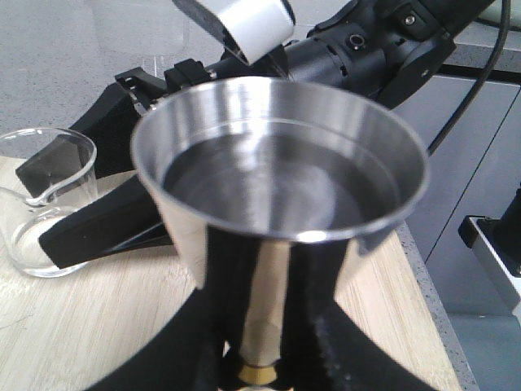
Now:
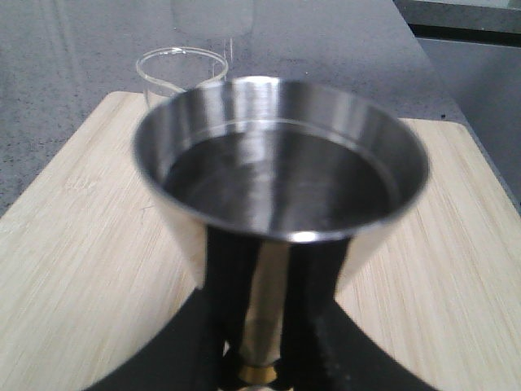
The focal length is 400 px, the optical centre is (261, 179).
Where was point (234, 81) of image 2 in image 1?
moved
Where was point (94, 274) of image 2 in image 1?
out of view
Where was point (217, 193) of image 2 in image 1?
moved
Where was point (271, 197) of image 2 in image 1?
moved
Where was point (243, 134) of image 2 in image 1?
moved
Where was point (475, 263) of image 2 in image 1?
hidden
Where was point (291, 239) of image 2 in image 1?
moved
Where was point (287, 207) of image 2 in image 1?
moved
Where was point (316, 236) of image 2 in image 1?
moved
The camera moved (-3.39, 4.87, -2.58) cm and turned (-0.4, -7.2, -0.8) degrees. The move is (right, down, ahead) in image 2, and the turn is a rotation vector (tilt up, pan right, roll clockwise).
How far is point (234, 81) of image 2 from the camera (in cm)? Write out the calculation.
Same point in image 1: it moved, so can't triangulate
Depth ≈ 10.1 cm
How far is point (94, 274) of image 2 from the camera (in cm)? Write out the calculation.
Same point in image 1: out of view, so can't triangulate
Depth ≈ 18.5 cm
